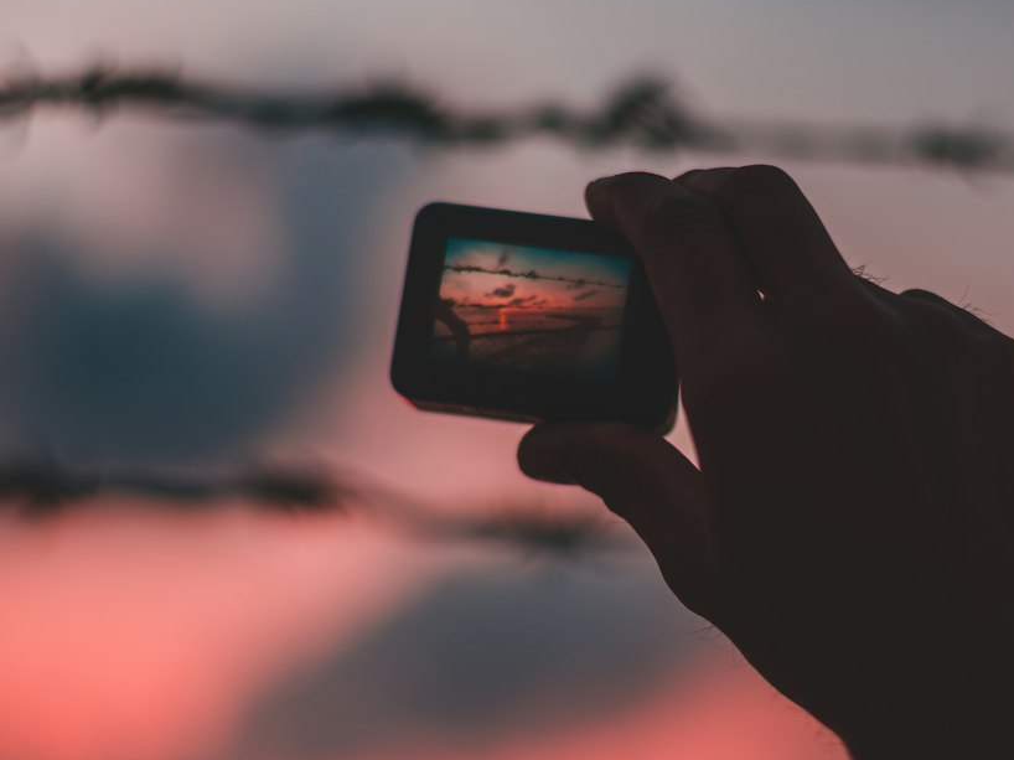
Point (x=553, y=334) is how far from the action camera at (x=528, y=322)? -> About 0.6 cm
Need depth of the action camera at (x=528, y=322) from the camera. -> About 34.8 cm
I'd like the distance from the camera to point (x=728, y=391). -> About 24.5 cm
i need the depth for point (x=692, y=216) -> About 27.0 cm
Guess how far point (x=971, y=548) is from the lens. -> About 24.5 cm
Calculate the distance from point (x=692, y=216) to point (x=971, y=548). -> About 7.4 cm
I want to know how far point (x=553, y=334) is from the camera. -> About 34.6 cm
